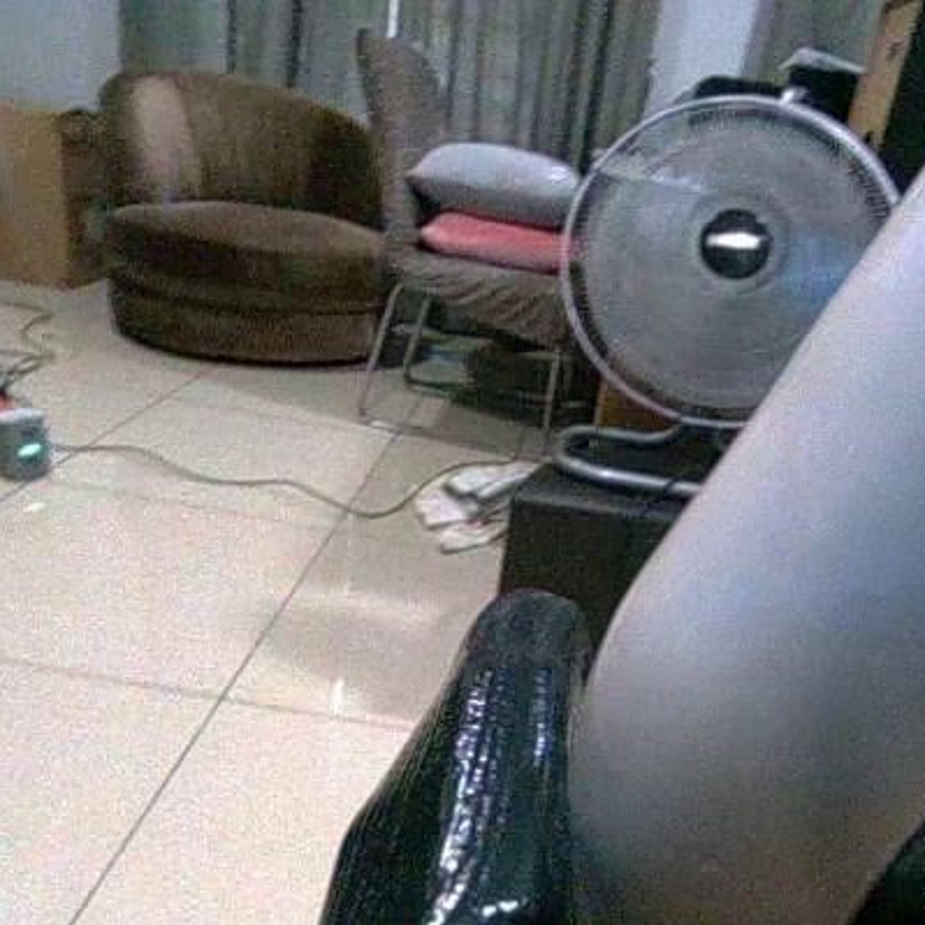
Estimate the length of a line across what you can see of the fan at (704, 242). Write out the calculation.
True size ≈ 51.1 cm
Opposite edges: (557, 462), (798, 105)
Apparent size = √((798 − 557)² + (462 − 105)²) = 431 px
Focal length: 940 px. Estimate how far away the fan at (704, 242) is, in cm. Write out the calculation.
Depth = focal length × true size ÷ apparent size = 940 × 51.1 ÷ 431 = 111.4 cm
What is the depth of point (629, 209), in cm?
111.9
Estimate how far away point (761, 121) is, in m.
1.102
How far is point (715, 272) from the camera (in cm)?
109.5
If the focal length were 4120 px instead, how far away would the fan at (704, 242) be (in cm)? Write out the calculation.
Depth = focal length × true size ÷ apparent size = 4120 × 51.1 ÷ 431 = 488.5 cm
